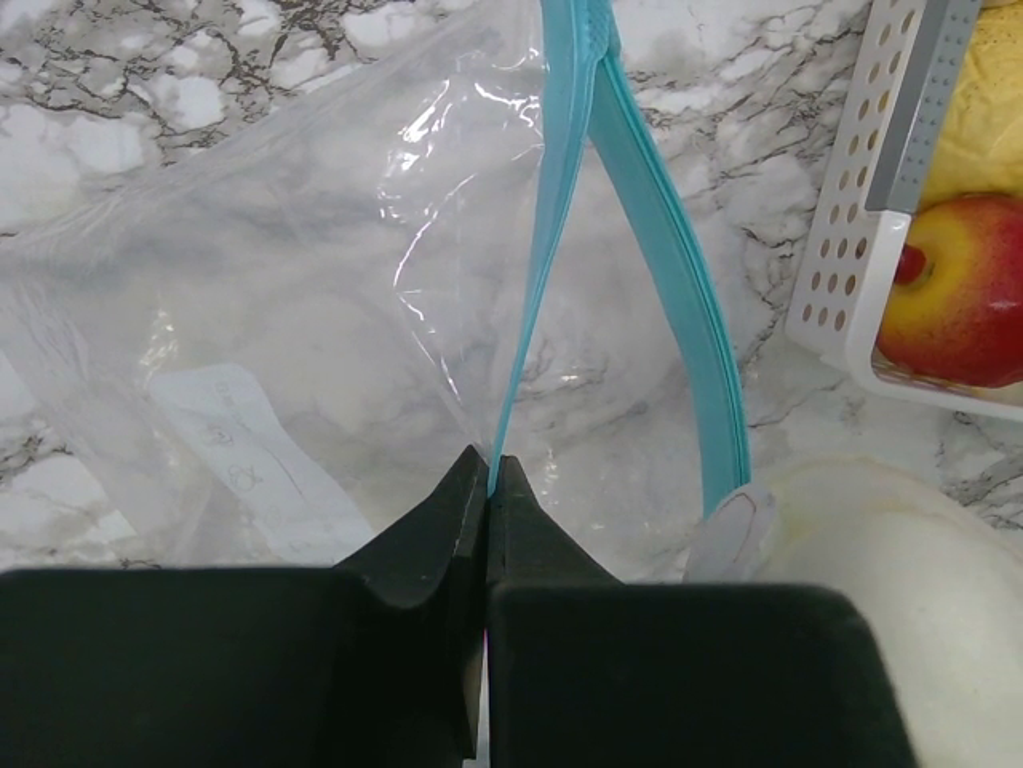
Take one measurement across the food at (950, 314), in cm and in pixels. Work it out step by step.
Real span ≈ 6.7 cm
Edges: (950, 202), (950, 380)
Span in pixels = 380 − 202 = 178 px
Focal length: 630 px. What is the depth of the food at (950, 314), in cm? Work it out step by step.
Depth = focal length × real span / span in pixels = 630 × 6.7 / 178 = 23.7 cm
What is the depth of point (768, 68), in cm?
28.0
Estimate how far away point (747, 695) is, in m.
0.030
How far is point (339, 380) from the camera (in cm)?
30.9
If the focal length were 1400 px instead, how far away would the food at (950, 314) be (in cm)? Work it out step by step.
Depth = focal length × real span / span in pixels = 1400 × 6.7 / 178 = 52.7 cm
